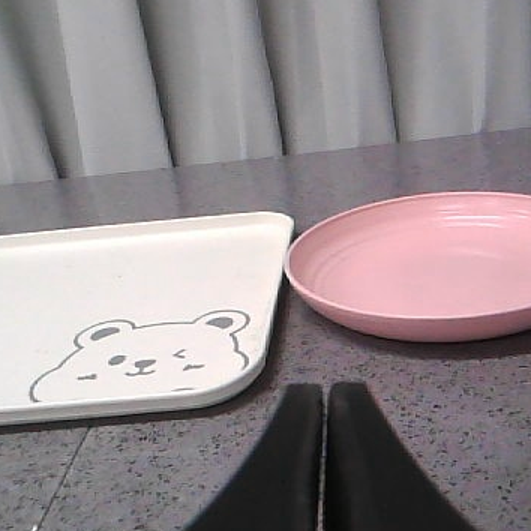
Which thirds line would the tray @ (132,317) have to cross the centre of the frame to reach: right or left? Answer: right
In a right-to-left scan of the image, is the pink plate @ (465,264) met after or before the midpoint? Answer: before
